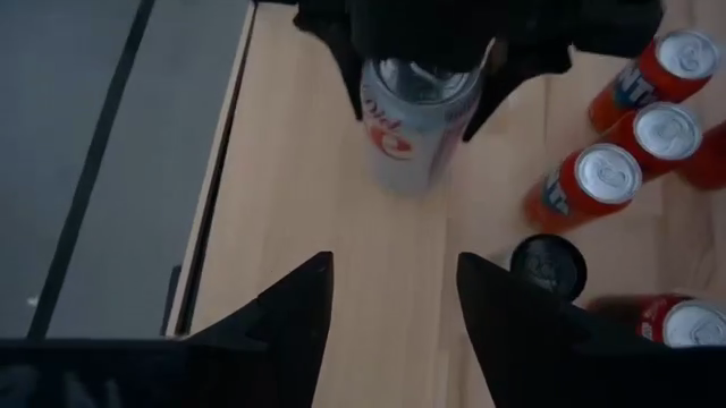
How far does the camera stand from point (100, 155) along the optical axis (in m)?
1.467

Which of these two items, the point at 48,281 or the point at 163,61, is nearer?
the point at 48,281

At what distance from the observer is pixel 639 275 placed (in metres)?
0.404

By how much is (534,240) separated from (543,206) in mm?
121

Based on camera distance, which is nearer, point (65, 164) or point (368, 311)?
point (368, 311)

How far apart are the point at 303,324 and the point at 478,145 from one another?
0.430 meters

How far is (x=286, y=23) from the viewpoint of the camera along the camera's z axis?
0.355 metres

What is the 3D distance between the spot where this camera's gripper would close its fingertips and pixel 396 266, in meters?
0.181

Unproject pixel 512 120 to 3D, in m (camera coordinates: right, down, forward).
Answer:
(0.186, -0.110, 0.464)

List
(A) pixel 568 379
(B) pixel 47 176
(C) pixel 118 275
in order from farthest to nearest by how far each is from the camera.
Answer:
1. (B) pixel 47 176
2. (C) pixel 118 275
3. (A) pixel 568 379

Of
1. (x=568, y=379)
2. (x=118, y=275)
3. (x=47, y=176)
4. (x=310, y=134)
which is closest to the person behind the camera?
(x=568, y=379)

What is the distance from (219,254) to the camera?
0.993 ft

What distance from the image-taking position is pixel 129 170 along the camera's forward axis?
143.8cm

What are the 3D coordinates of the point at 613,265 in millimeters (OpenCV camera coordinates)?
(279, 65, 409)

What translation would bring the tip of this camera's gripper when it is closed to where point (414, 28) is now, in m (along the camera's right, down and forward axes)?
(0.006, -0.078, 0.012)

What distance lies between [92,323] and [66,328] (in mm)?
100

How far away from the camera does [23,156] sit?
1496 millimetres

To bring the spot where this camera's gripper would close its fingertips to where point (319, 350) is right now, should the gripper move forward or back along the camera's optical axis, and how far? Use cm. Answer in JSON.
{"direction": "back", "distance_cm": 2.3}

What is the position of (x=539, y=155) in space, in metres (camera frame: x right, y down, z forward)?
(0.213, -0.064, 0.449)

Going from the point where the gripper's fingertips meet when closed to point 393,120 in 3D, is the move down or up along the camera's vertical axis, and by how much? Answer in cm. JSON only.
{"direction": "up", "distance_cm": 6.4}

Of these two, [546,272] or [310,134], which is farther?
[310,134]

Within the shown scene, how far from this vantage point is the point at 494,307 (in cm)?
8.3

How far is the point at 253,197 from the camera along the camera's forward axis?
0.313 meters

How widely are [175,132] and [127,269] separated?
1.826 ft

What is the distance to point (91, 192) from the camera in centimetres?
142.8

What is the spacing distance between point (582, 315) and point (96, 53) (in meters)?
2.087

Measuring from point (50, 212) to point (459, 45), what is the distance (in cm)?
181.5
